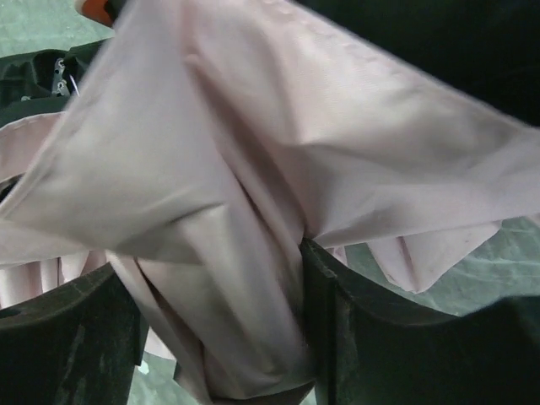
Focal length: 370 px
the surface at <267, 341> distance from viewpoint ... 4.3 inches
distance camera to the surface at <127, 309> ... 4.0 inches
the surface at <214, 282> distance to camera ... 4.1 inches
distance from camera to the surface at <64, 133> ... 3.6 inches
